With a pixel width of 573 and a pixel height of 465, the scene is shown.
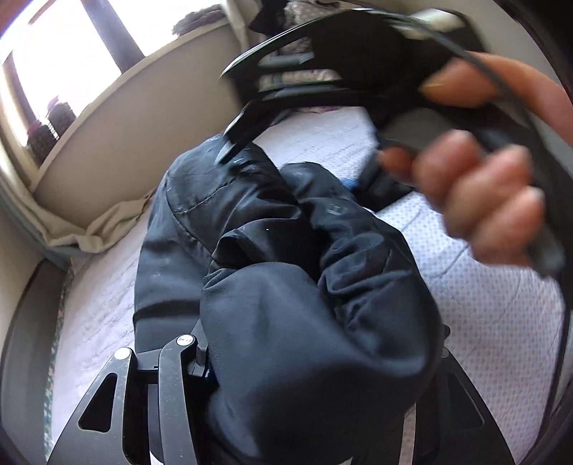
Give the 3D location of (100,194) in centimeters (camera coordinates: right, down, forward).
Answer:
(-78.3, -21.2, 70.8)

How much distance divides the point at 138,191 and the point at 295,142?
0.714 meters

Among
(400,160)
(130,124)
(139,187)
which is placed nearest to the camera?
(400,160)

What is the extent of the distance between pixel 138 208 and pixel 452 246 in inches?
36.06

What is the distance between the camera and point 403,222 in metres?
0.225

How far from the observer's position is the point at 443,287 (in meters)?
0.159

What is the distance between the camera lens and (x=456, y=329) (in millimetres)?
128

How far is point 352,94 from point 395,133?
0.141 ft

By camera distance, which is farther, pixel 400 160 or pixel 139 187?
pixel 139 187

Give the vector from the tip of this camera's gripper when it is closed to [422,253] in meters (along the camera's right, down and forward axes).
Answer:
(0.145, -0.024, 0.060)

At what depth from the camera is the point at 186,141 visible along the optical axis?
790mm

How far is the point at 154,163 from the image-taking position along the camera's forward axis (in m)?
0.773

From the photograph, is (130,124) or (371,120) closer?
(371,120)

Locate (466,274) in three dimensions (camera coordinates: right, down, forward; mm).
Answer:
(176, 29, 150)

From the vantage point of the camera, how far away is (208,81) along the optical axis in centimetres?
68.1

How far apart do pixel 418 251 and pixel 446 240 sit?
36mm

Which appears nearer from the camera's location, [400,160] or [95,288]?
[400,160]

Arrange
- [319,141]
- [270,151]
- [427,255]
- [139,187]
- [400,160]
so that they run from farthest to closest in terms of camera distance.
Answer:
[139,187], [270,151], [319,141], [427,255], [400,160]

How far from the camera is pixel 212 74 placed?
2.190ft

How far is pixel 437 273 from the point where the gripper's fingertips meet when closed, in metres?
0.155

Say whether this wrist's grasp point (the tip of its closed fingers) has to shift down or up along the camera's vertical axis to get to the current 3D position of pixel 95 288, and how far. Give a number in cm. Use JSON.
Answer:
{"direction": "down", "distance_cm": 11.5}

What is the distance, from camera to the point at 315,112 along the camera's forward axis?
2.038ft

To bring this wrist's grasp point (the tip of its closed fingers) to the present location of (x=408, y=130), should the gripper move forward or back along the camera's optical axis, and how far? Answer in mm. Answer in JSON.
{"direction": "back", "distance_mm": 67}

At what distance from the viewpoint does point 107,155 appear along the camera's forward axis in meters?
0.647

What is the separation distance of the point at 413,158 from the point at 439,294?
0.517 feet

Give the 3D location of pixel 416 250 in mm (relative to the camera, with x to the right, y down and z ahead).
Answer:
(141, 7, 196)

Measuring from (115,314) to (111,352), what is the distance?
109 millimetres
